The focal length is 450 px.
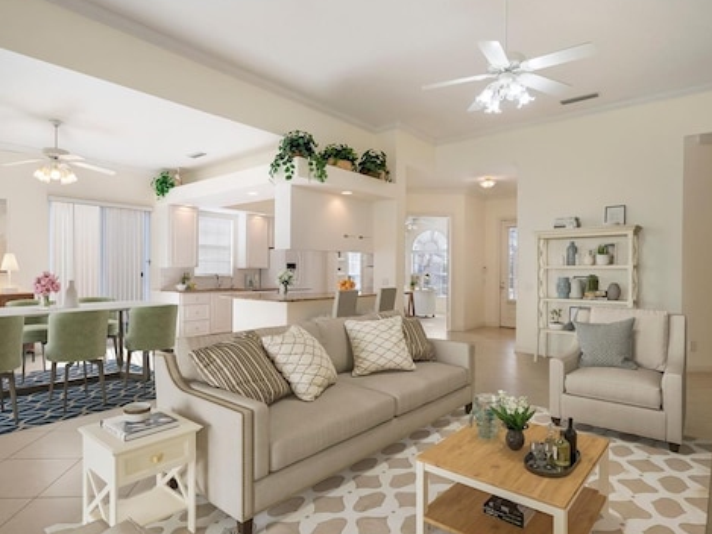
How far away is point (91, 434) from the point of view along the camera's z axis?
78.8 inches

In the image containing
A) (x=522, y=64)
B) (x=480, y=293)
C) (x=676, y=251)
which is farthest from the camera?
(x=480, y=293)

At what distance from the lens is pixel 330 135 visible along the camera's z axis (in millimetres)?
5894

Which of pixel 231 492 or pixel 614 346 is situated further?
pixel 614 346

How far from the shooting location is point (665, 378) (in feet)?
10.5

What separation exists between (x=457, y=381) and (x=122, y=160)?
19.6 ft

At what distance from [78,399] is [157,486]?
2391 mm

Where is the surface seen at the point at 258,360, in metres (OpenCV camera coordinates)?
(-0.59, 0.56, 2.64)

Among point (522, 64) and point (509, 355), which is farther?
point (509, 355)

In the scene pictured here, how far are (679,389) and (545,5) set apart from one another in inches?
118

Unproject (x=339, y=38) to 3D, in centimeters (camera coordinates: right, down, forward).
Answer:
(-16, -205, 406)

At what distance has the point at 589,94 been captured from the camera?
5.48 m

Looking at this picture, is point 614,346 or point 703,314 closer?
point 614,346

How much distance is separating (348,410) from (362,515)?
55 centimetres

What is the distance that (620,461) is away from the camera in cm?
301

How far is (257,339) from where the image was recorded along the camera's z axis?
111 inches

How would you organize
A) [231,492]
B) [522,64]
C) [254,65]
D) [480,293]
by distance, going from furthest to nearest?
[480,293], [254,65], [522,64], [231,492]

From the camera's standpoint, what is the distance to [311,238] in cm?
579

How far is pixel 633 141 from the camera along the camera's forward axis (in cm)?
568

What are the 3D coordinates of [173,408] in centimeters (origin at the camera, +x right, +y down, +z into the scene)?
(-101, 79, 238)

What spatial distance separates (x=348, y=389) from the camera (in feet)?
9.75

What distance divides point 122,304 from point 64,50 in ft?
8.73

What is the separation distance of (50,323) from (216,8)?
3057 mm
